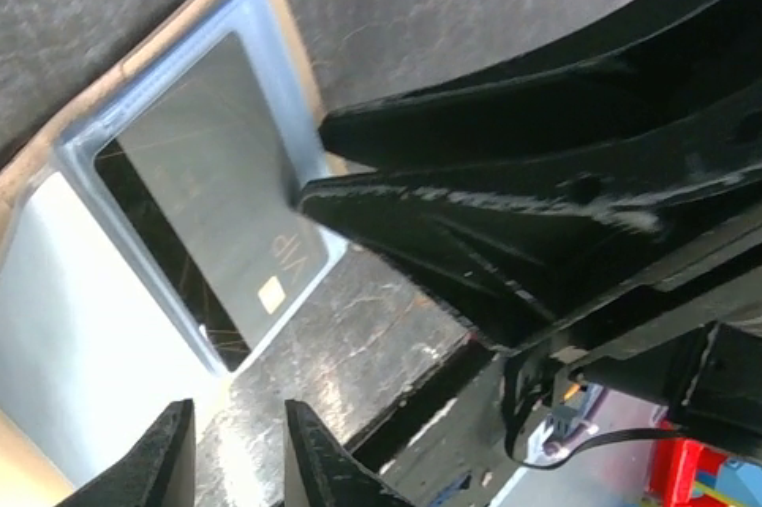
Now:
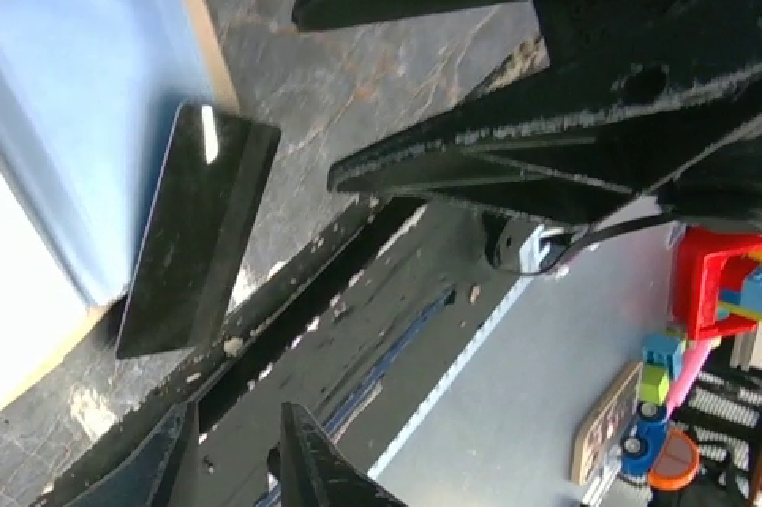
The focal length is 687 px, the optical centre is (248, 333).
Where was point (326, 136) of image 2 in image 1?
[384, 341]
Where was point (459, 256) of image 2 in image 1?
[477, 442]
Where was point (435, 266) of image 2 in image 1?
[456, 451]
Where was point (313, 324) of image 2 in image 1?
out of view
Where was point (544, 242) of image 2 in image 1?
[550, 427]
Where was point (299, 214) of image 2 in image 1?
[350, 410]
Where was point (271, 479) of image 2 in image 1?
out of view
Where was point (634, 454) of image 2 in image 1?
out of view
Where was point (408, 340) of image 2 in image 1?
out of view
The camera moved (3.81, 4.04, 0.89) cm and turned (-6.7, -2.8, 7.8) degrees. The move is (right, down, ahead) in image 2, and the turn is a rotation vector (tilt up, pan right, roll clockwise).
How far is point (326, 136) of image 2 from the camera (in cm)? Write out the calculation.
In image 1: (384, 341)
Lens distortion: small
With the camera's turn undone = (384, 341) rotated by (6.7, 2.8, -7.8) degrees = (415, 239)
Shift in y = 239 - 136 = 103 px
Pixels from centre = 239 - 333 = -94 px
Depth = (focal length * move down - pixels from centre * move ahead) / shift = (687 * 4.04 - (-94) * 0.89) / 103 = (2775.48 - (-83.66)) / 103 = 2859.14 / 103 = 27.8 cm
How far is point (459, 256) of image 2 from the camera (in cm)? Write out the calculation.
In image 1: (477, 442)
Lens distortion: small
With the camera's turn undone = (477, 442) rotated by (6.7, 2.8, -7.8) degrees = (520, 328)
Shift in y = 328 - 256 = 72 px
Pixels from centre = 328 - 333 = -5 px
Depth = (focal length * move down - pixels from centre * move ahead) / shift = (687 * 4.04 - (-5) * 0.89) / 72 = (2775.48 - (-4.45)) / 72 = 2779.93 / 72 = 38.6 cm
